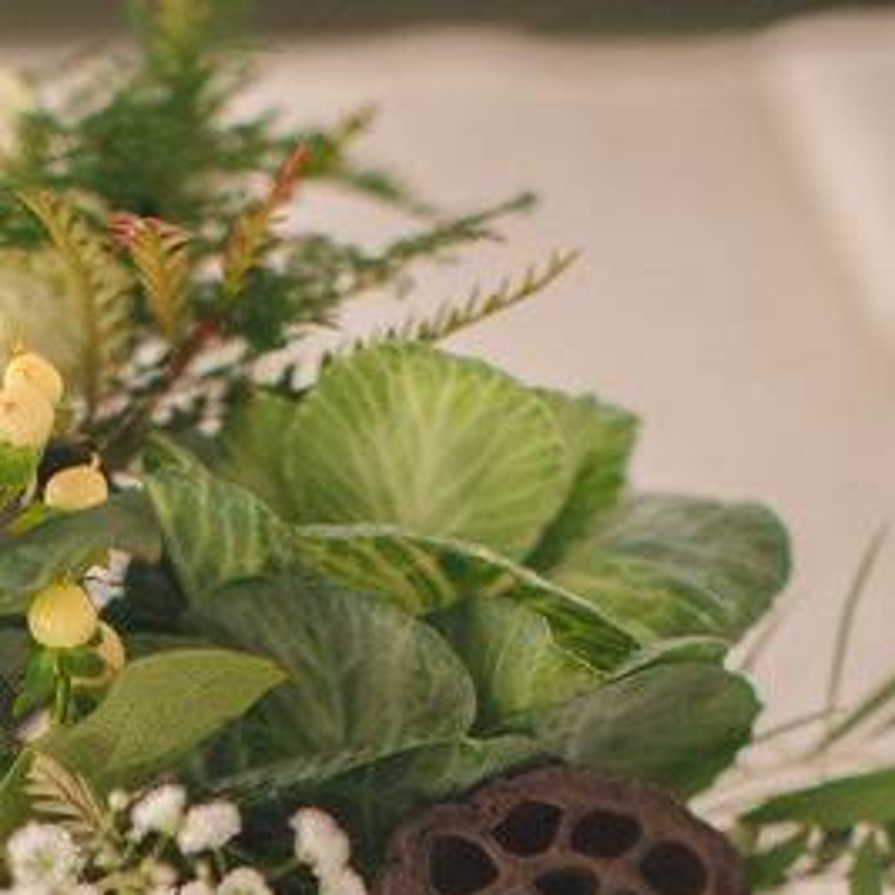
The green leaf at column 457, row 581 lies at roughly 69.8 centimeters from the camera.
